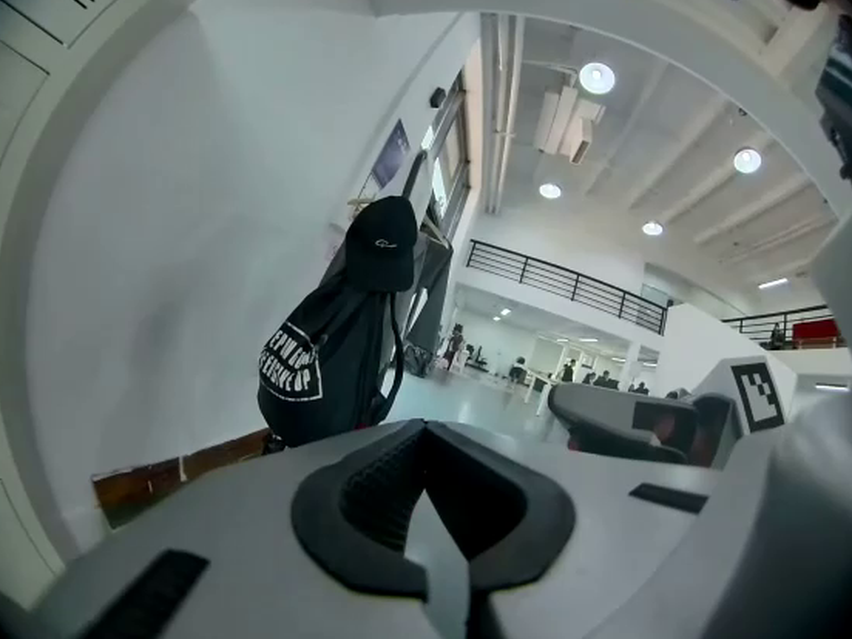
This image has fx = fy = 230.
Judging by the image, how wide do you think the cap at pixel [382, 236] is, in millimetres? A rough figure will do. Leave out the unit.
161
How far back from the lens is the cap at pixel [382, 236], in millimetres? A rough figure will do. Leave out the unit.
513
